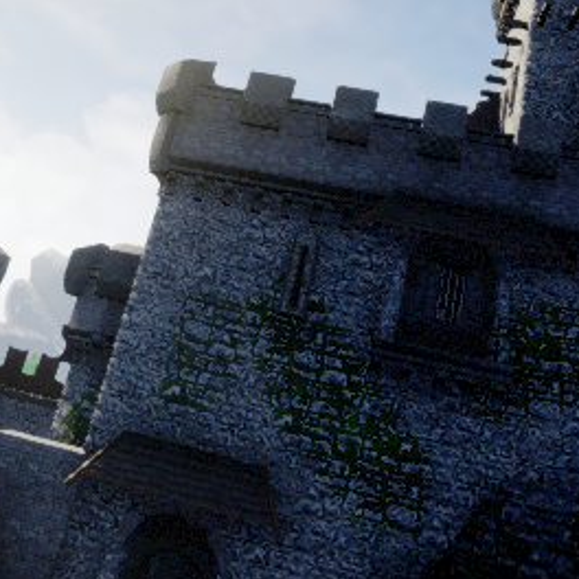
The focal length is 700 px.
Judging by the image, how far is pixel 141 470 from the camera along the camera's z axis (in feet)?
71.2

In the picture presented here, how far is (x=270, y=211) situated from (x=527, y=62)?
14173 millimetres

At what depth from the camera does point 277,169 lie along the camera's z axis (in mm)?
22771

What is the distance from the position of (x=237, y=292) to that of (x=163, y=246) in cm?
293

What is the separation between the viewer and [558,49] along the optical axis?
93.3ft

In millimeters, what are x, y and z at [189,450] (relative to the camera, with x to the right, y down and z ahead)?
(-2866, 4442, 22116)

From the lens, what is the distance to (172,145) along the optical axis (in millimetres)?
23332

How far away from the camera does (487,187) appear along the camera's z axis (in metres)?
21.9

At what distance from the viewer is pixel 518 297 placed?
71.1 ft

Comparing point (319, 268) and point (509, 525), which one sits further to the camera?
point (319, 268)

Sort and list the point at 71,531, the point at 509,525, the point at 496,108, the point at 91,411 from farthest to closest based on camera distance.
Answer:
1. the point at 496,108
2. the point at 91,411
3. the point at 71,531
4. the point at 509,525

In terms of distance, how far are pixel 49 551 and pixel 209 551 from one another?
4.48 metres

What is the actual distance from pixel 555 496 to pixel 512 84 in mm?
18221

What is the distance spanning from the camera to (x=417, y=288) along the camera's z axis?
22464mm

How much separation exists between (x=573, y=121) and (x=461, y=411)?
1390cm

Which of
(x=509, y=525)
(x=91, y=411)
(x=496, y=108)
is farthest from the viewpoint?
(x=496, y=108)

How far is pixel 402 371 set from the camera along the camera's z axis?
21459mm

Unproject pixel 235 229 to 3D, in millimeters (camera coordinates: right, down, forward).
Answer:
(-1727, -2076, 23041)

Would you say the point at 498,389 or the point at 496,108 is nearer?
the point at 498,389

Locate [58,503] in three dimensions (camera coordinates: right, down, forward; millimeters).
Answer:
(-6606, 5844, 22278)

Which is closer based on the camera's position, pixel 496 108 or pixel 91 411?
pixel 91 411

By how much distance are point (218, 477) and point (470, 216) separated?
34.8 feet

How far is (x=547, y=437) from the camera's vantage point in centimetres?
2104
